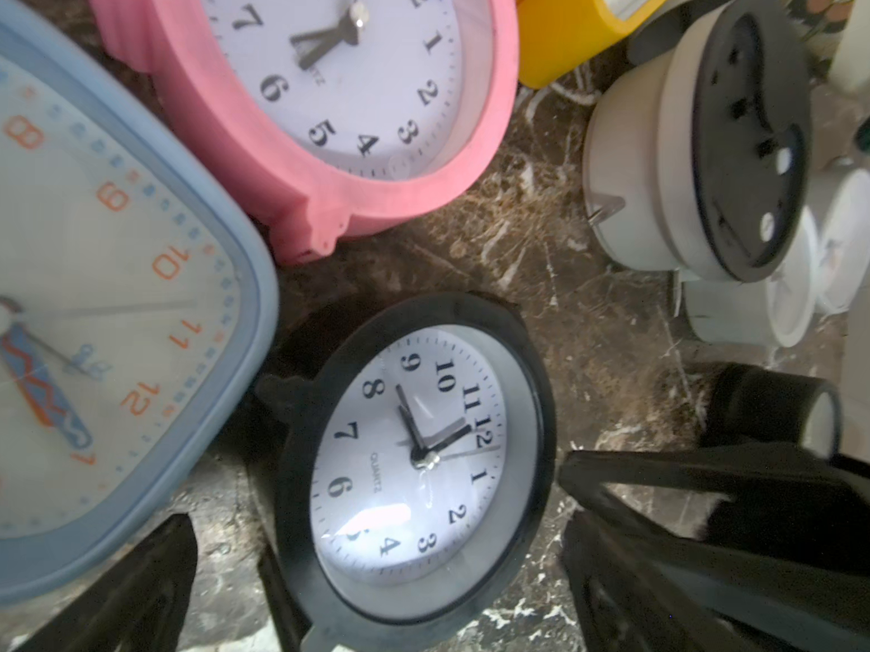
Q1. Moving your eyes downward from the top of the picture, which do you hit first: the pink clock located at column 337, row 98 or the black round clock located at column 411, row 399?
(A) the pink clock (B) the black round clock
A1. (A) the pink clock

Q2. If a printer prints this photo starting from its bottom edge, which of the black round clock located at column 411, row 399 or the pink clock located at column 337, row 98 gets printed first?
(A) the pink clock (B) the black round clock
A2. (B) the black round clock

